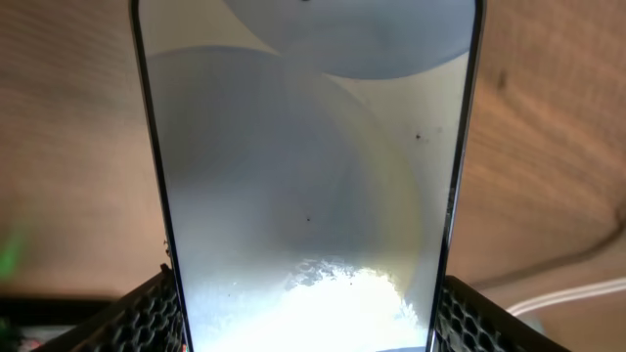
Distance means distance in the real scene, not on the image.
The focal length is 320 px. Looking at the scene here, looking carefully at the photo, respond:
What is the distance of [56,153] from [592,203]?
1.085 ft

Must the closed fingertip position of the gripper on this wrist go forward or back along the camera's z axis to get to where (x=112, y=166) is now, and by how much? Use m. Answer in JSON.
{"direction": "forward", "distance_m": 0.054}

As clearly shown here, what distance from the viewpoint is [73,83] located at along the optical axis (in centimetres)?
11.0

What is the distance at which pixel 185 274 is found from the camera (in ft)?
0.284

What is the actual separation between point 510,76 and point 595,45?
0.028 m

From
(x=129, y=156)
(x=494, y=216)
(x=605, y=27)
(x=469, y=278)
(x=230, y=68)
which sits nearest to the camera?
(x=230, y=68)

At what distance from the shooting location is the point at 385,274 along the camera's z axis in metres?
0.087

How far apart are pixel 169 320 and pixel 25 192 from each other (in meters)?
0.136

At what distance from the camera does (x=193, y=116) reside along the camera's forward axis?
0.074 metres

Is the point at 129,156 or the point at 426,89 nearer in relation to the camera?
the point at 426,89

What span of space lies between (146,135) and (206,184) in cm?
7.3

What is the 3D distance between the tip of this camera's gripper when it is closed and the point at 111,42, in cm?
9.8

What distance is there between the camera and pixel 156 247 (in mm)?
231

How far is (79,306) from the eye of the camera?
300mm

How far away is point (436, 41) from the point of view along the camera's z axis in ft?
0.228

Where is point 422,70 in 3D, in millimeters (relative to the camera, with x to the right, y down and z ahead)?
(25, -24, 72)

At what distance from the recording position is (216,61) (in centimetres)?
7.1

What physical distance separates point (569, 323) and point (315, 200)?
996mm

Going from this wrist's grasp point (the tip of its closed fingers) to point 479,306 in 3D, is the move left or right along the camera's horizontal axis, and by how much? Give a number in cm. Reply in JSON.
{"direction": "right", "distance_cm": 3.8}

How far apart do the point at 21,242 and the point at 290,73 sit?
24.1 cm

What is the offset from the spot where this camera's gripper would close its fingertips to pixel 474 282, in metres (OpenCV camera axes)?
(0.204, 0.100, 0.304)

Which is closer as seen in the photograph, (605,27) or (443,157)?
(443,157)

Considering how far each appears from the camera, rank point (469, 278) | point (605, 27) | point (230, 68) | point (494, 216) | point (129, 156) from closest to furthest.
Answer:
point (230, 68) < point (605, 27) < point (129, 156) < point (494, 216) < point (469, 278)

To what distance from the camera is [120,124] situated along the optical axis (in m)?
0.127

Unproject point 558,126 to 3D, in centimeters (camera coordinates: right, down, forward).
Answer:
(11.7, -2.4, 15.1)

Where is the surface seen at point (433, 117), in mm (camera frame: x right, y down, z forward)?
(29, -14, 76)

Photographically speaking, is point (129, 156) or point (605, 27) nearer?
point (605, 27)
